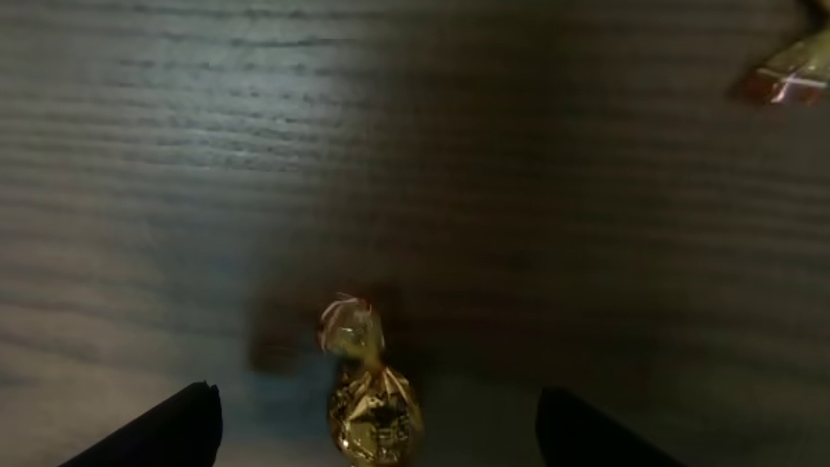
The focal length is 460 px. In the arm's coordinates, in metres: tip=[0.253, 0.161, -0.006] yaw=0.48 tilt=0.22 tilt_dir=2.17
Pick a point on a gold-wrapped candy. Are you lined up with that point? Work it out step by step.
Gold-wrapped candy: at (369, 401)
Spot straight below the gripper: (386, 378)
Error right in the picture ~ -0.004 m
Error up in the picture ~ -0.005 m
Picture right, in the arm's axes = (cos(yaw), sin(yaw)) = (cos(0.48), sin(0.48)) = (0.887, 0.462)
Picture up, in the arm's axes = (-sin(yaw), cos(yaw)) = (-0.462, 0.887)
Move = error right * picture right + error up * picture up = -0.004 * (0.887, 0.462) + (-0.005) * (-0.462, 0.887) = (-0.001, -0.006) m
New position = tip + move = (0.253, 0.161) + (-0.001, -0.006) = (0.252, 0.155) m
Length of the move = sqrt((-0.001)**2 + (-0.006)**2) = 0.006 m
Lined up (within 0.02 m)? 0.006 < 0.02, so yes
